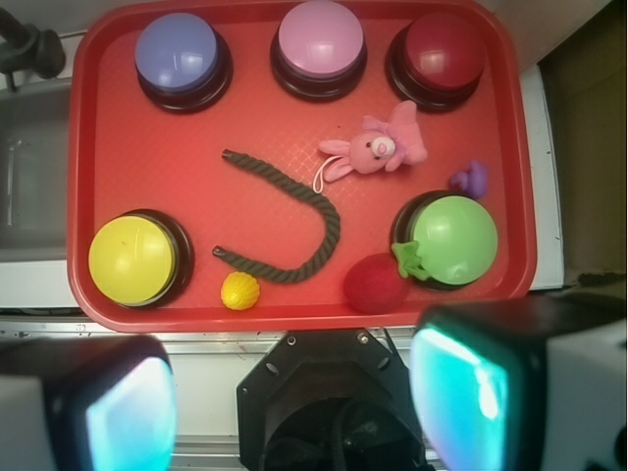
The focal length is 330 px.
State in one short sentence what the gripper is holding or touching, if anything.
The gripper doesn't appear to be holding anything.
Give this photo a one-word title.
Buttons
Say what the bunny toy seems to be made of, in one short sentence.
It seems to be made of soft plush fabric.
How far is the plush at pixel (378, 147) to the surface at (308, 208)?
3.1 inches
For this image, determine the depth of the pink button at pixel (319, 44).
10.2 inches
